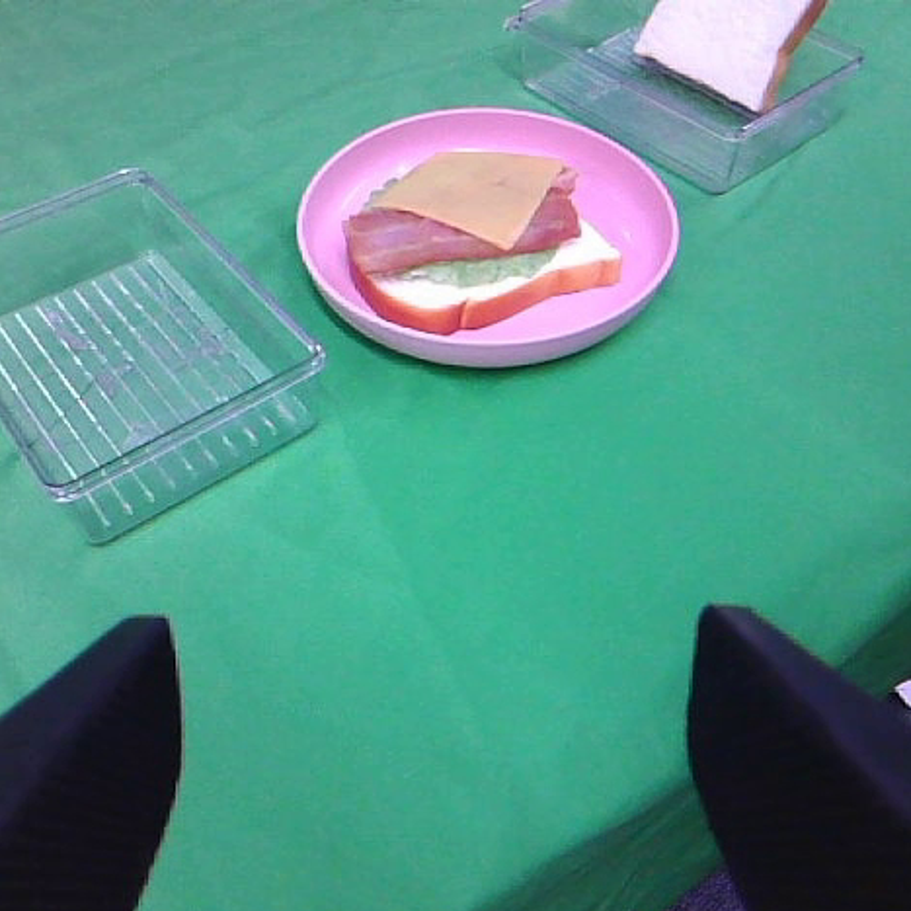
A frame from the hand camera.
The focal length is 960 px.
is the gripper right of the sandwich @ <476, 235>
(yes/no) no
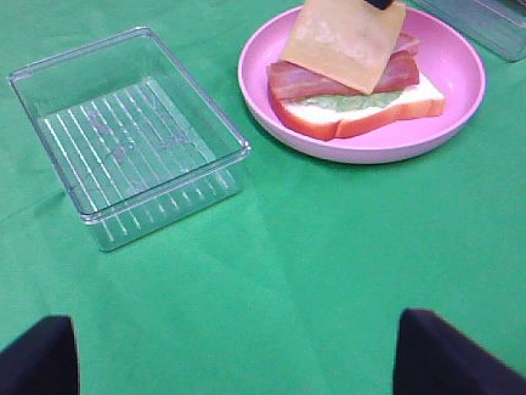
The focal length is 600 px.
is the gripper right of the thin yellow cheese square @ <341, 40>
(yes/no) no
